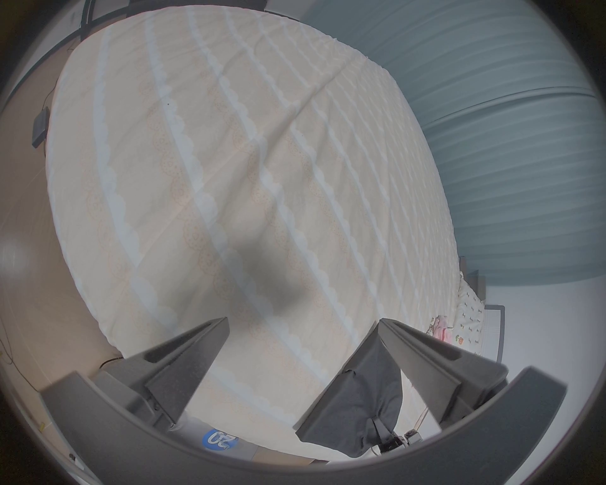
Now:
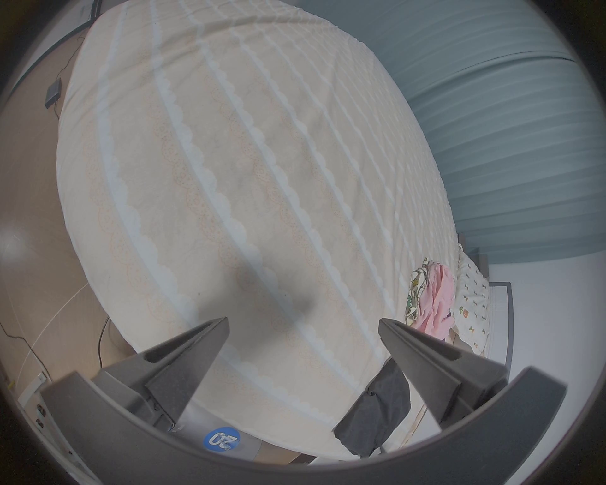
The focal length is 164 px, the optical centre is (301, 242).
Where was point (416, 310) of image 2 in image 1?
hidden
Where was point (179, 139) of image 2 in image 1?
[303, 361]
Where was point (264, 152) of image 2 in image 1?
[352, 335]
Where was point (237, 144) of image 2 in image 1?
[338, 340]
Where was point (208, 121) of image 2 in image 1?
[318, 334]
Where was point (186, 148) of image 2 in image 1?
[310, 365]
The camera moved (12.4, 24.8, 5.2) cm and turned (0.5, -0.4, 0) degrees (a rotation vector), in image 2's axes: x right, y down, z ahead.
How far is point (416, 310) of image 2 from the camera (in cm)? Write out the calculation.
Same point in image 1: hidden, so can't triangulate
Depth ≈ 31.6 cm
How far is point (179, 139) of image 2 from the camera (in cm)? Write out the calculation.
Same point in image 1: (303, 361)
Lens distortion: too large to triangulate
Depth ≈ 12.0 cm
